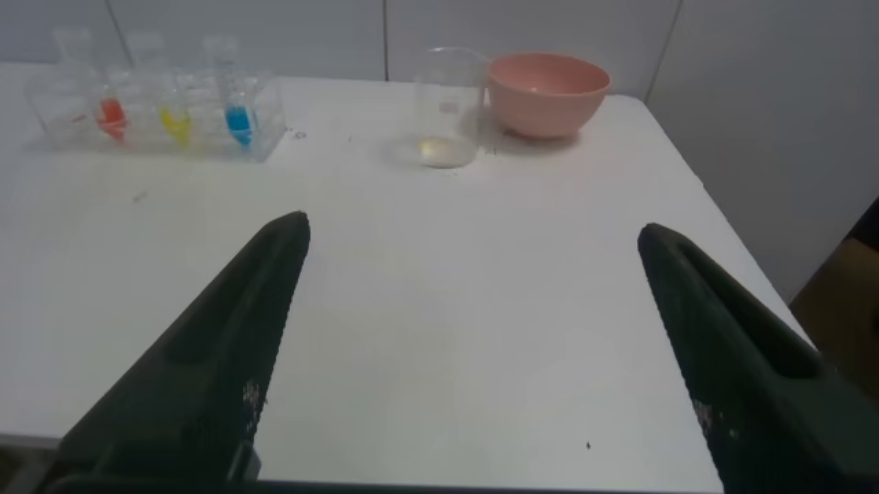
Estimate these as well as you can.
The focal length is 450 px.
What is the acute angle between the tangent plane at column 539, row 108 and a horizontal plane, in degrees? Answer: 73
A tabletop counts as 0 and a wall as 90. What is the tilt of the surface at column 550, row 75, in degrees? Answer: 70
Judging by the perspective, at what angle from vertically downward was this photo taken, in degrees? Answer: 49
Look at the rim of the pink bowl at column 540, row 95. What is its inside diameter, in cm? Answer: 14.0
